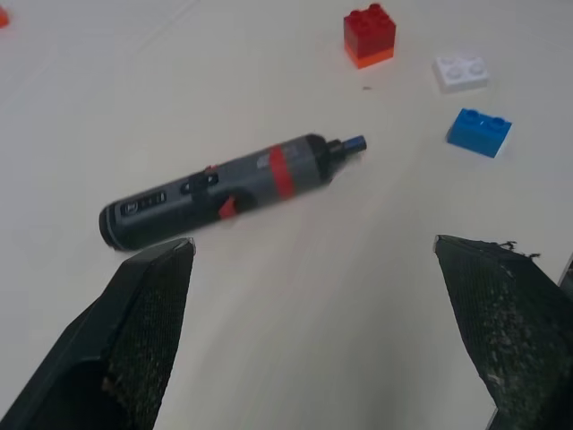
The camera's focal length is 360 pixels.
What's the depth to point [183, 176]? (Unit: millimetres) Leave out the unit.
273
Depth to point [429, 140], please. (Unit: millimetres) Leave out the unit.
248
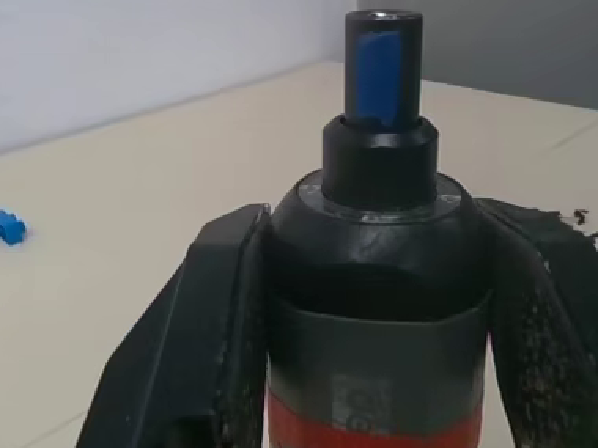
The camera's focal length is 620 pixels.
What's the depth to point [150, 338]? (Unit: millimetres) Leave out the unit.
70
Depth to point [485, 217], please. (Unit: millimetres) Leave out the unit.
88
